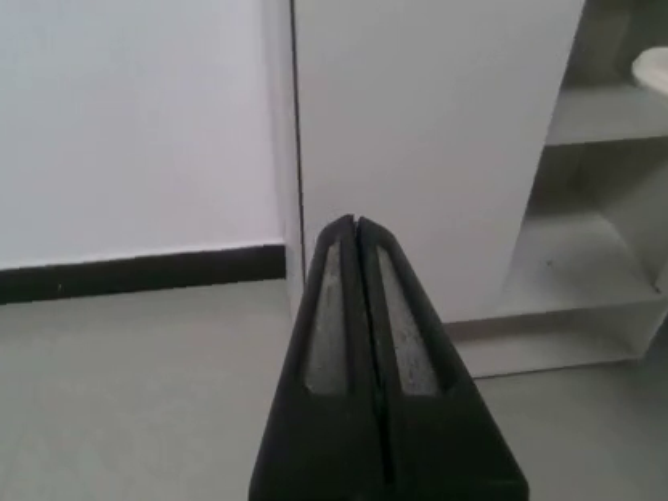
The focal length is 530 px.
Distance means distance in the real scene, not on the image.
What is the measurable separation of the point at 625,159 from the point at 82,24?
0.72 m

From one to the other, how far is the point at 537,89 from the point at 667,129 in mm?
221

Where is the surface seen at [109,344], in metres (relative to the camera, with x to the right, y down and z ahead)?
(-0.339, 0.142, 0.766)

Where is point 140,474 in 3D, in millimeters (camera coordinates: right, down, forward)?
(-241, 278, 627)

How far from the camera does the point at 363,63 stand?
1.432ft

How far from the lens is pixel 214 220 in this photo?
0.80m

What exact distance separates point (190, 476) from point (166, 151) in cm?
43.2

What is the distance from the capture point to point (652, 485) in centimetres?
65.4

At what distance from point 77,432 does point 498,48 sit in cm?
66.7

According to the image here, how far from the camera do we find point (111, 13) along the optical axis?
2.019 feet

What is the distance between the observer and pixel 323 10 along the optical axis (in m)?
0.41

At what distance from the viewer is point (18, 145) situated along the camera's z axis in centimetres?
68.2

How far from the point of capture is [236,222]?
80.8 cm

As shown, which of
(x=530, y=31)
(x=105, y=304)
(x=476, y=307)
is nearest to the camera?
(x=530, y=31)

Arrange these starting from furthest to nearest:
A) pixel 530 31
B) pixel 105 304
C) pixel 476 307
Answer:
pixel 105 304, pixel 476 307, pixel 530 31

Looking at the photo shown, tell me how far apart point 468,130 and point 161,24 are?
1.318 feet

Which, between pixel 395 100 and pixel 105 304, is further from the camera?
pixel 105 304

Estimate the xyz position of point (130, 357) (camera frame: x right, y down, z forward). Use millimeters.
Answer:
(-301, 158, 751)

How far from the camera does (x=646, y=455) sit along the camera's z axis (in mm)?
683

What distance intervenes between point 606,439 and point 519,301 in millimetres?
227

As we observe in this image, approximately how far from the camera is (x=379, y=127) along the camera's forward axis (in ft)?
1.56

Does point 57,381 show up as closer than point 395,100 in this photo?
No
